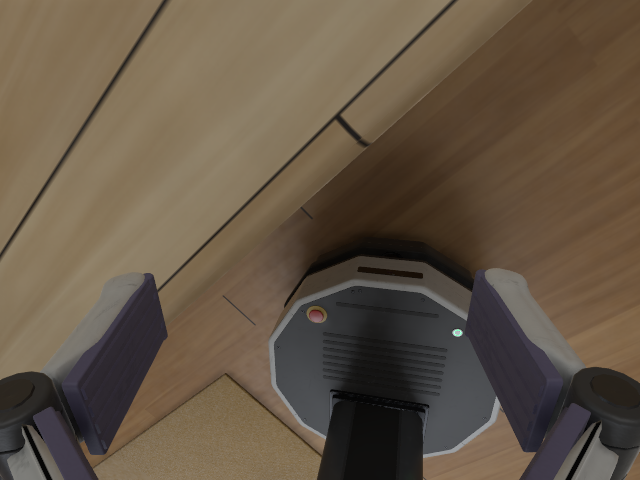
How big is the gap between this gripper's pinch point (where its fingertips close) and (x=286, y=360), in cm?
95.6

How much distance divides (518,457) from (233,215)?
1.494m

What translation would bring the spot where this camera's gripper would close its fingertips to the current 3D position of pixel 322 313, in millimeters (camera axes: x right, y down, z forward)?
(7, 144, 817)

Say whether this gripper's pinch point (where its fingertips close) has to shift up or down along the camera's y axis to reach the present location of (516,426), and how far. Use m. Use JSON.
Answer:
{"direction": "down", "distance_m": 0.025}

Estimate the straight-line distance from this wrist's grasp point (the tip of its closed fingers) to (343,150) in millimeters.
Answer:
121

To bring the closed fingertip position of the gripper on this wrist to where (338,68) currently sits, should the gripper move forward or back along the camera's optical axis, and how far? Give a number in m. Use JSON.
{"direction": "forward", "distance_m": 0.079}

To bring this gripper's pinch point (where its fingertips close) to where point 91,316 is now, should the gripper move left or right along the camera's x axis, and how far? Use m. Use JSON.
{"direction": "left", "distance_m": 0.058}

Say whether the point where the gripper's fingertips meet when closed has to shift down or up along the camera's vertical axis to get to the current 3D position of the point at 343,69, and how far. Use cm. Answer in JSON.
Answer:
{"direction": "up", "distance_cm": 10.5}

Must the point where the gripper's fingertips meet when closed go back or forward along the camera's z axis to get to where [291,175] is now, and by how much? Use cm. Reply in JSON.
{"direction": "forward", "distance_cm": 11.0}

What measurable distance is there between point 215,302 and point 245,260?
0.659 ft

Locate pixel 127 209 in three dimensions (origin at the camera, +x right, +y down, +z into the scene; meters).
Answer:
(-0.126, -0.020, 0.279)

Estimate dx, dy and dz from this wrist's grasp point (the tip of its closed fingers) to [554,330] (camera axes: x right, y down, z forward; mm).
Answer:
(59, 3, -31)

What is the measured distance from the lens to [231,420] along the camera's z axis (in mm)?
1573

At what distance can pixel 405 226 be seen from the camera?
3.604 ft

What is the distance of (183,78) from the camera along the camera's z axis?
9.15 inches

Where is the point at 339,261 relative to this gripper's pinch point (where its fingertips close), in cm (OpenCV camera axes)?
(5.0, 3.4, 92.5)

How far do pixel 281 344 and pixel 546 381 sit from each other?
38.29 inches

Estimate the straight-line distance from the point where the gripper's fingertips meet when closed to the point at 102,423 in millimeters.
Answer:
65

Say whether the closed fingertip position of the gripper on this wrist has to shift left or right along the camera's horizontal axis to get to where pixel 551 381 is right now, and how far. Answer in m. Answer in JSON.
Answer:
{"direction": "right", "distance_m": 0.050}

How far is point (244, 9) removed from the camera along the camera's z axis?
8.29 inches
